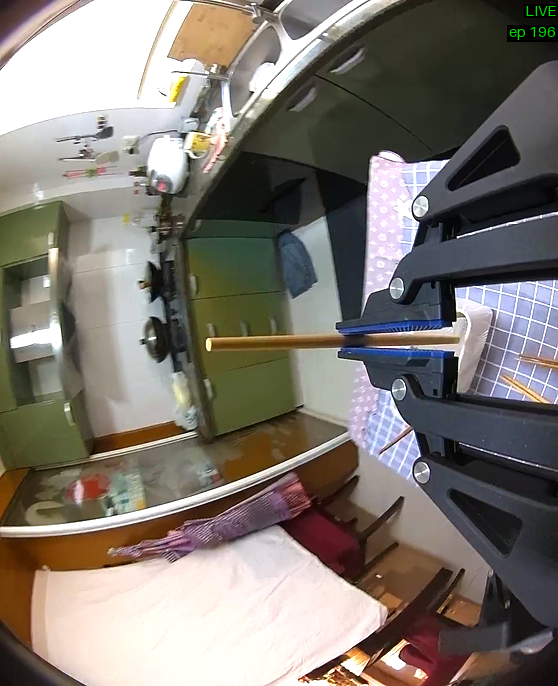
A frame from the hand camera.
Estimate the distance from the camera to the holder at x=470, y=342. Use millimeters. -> around 223 mm
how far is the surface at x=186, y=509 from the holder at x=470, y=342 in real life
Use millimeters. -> around 1165 mm
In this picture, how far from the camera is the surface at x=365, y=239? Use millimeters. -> around 1281 mm
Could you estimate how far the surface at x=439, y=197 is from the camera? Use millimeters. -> around 57 mm
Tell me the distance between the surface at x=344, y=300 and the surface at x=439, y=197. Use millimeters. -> around 1489 mm
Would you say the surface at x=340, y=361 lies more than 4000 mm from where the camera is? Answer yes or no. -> no
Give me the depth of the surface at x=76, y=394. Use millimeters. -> around 1324 mm
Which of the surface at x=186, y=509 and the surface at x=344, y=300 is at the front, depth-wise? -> the surface at x=186, y=509
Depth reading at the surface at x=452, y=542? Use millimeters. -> around 974 mm
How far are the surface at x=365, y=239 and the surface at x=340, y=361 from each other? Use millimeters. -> around 742 mm
